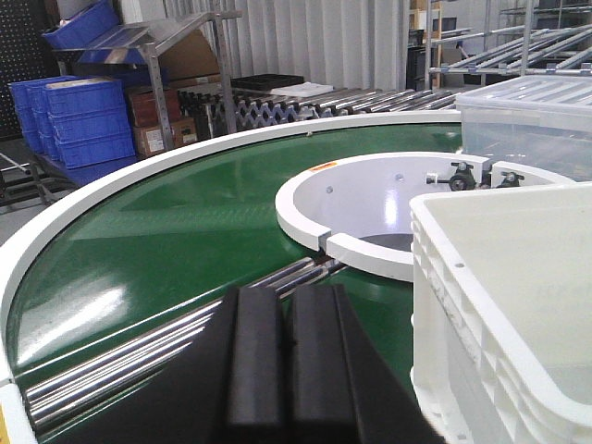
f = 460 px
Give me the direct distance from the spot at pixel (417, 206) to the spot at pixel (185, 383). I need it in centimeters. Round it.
Around 39 cm, point to point.
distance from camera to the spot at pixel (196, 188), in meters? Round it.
Roughly 1.24 m from the viewpoint.
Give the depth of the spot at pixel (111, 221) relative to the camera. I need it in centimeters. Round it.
That's 107 cm.
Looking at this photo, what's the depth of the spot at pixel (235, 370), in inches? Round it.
Close to 3 in.
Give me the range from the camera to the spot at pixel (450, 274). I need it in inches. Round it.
Estimated at 14 in.
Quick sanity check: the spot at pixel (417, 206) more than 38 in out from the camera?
no
